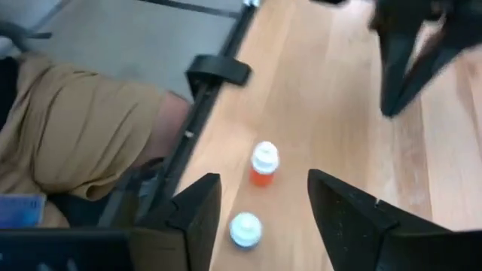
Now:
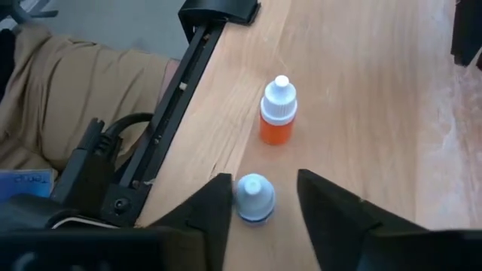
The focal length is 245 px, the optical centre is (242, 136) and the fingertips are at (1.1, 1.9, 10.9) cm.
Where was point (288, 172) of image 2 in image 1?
[272, 211]
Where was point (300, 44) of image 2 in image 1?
[282, 105]
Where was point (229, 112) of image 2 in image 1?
[225, 159]
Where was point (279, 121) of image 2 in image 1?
[264, 171]
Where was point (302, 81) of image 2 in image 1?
[282, 137]
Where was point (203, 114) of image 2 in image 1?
[205, 160]
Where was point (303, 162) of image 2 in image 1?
[283, 203]
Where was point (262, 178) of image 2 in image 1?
[252, 215]
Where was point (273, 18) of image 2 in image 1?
[261, 82]
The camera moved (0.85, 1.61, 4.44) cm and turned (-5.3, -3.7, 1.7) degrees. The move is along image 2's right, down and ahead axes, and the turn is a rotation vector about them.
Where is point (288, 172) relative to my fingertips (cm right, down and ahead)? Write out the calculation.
Same point in image 1: (272, 211)
Lens distortion: small, but the point shifts too little to triangulate reliably
Depth by eye ≈ 13.9 cm
Right of the camera = (x − centre x) × depth / focal length = (288 − 242) × 13.9 / 245 = 2.6 cm
Down from the camera = (y − centre y) × depth / focal length = (172 − 136) × 13.9 / 245 = 2.0 cm
From the fingertips = (right, down, depth) − fingertips = (2.6, 2.0, 13.9) − (1.1, 1.9, 10.9) = (1.5, 0.1, 3.0) cm
Between the fingers? no
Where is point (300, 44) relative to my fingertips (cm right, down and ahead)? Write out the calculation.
Same point in image 1: (282, 105)
Lens distortion: small
Corrected for the turn = (282, 105) rotated by (5.3, 3.7, -1.7) degrees = (298, 80)
Shift in y = 80 − 44 = 36 px
Pixels from centre = 80 − 136 = -56 px
Depth = (focal length × move down − pixels from centre × move ahead) / shift = (245 × 1.61 − (-56) × 4.44) / 36 = (394.45 − (-248.64)) / 36 = 643.09 / 36 = 17.9 cm
Right of the camera = (x − centre x) × depth / focal length = (300 − 242) × 17.9 / 245 = 4.2 cm
Down from the camera = (y − centre y) × depth / focal length = (44 − 136) × 17.9 / 245 = -6.7 cm
From the fingertips = (right, down, depth) − fingertips = (4.2, -6.7, 17.9) − (1.1, 1.9, 10.9) = (3.1, -8.6, 7.0) cm
Between the fingers? no
